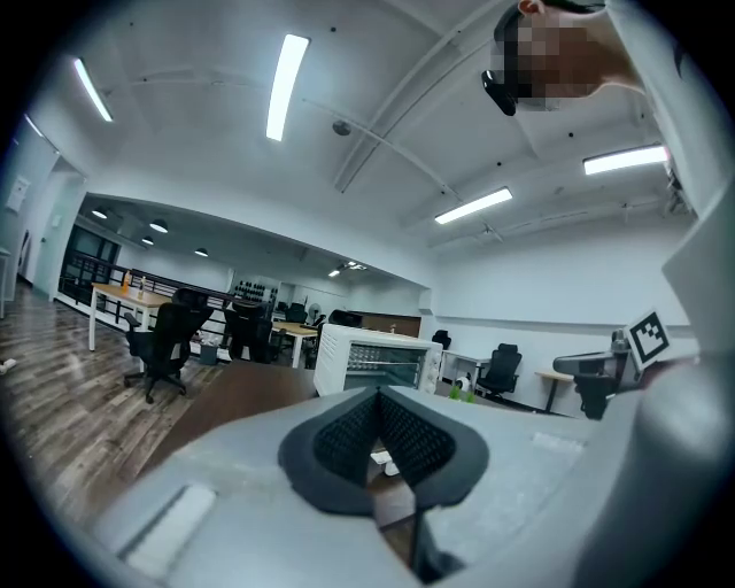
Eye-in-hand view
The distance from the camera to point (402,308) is 4.684 m.
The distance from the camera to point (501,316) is 2.654 m.
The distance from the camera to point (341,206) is 2.949 m.
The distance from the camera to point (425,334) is 3.981 m.
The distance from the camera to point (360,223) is 3.147 m.
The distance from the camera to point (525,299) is 2.349 m.
